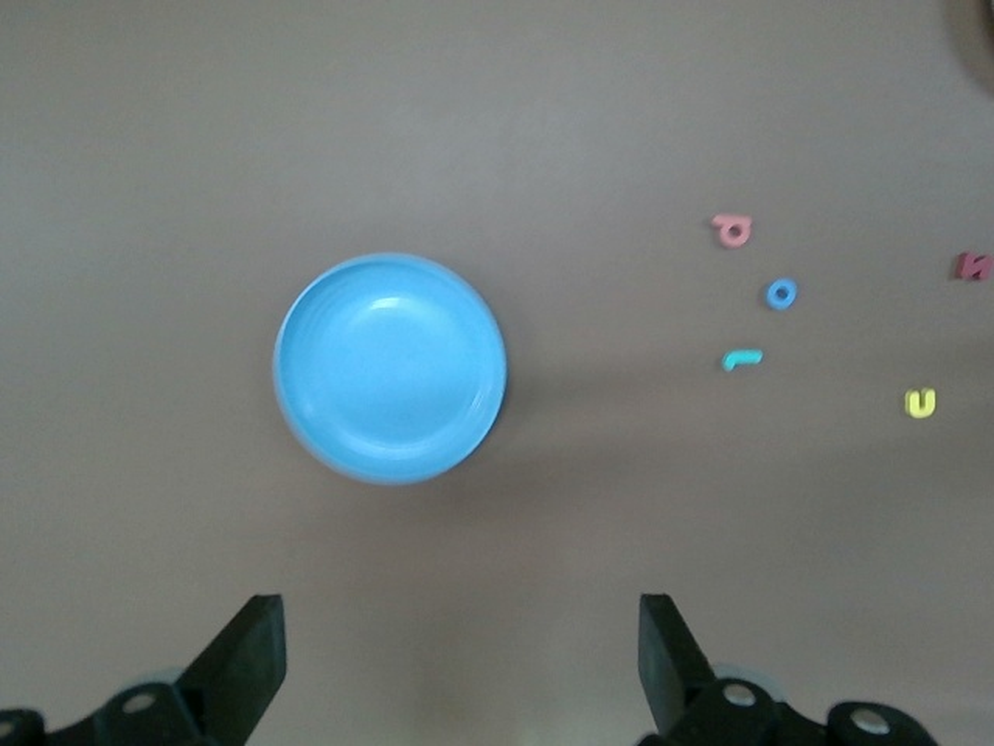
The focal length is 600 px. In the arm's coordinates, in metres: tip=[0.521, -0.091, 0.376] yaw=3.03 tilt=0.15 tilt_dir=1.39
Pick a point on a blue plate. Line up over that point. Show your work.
Blue plate: pixel (389, 369)
Where the gripper would land: (493, 353)
Error right in the picture ≈ -0.093 m
Error up in the picture ≈ -0.014 m
Picture right, in the arm's axes = (cos(yaw), sin(yaw)) = (cos(3.03), sin(3.03)) = (-0.994, 0.111)
Picture up, in the arm's axes = (-sin(yaw), cos(yaw)) = (-0.111, -0.994)
Move = error right × picture right + error up × picture up = -0.093 × (-0.994, 0.111) + (-0.014) × (-0.111, -0.994) = (0.094, 0.004) m
Goal = tip + move = (0.521, -0.091) + (0.094, 0.004) = (0.615, -0.087) m
Distance to move = √(0.094² + 0.004²) = 0.094 m
Lined up to begin with (within 0.02 m)? 0.094 ≥ 0.02, so no
